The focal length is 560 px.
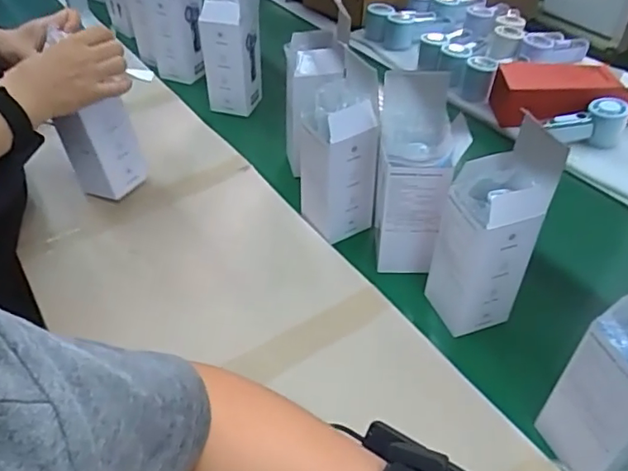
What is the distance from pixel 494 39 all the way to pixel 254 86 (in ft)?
1.679

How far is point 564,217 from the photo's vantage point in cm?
76.3

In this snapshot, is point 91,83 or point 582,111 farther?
point 582,111

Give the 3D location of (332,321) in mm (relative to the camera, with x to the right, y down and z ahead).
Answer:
(21, 98, 642)

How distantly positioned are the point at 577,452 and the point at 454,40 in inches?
32.96

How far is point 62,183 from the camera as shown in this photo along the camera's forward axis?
77.5 cm

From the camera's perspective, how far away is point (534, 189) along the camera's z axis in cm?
51.4

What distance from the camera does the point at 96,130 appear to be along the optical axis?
2.340 ft

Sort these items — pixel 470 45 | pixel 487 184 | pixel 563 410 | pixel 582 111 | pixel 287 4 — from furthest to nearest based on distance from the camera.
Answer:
pixel 287 4 → pixel 470 45 → pixel 582 111 → pixel 487 184 → pixel 563 410

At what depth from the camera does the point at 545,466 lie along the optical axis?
51.1 centimetres

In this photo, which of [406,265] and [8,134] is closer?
[8,134]

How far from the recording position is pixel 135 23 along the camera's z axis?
111.8cm

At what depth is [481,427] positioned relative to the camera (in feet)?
1.817

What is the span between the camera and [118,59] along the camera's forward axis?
62.1cm

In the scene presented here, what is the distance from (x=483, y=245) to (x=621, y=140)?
49.7 cm

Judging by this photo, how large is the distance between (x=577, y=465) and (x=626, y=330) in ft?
0.500

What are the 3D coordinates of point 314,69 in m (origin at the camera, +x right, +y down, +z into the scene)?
(0.001, -0.225, 0.761)

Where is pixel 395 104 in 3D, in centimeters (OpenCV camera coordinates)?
(9.1, -14.7, 62.9)

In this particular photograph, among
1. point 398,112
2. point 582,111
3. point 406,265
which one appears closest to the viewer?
point 398,112

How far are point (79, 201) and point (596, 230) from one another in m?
0.707

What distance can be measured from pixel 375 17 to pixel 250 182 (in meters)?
0.630

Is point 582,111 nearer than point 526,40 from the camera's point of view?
Yes

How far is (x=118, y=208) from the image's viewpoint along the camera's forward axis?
780 millimetres
